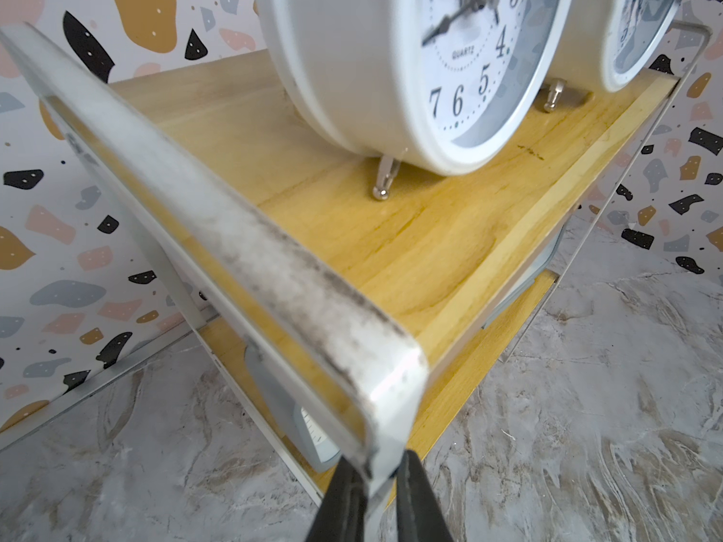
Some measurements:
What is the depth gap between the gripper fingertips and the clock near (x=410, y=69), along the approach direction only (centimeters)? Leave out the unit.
1.7

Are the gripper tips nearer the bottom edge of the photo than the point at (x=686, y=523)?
No

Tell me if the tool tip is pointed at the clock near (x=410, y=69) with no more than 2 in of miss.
No

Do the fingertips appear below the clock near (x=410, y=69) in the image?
Yes

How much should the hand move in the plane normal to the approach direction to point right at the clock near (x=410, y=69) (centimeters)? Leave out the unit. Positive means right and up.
(0.6, 9.5)

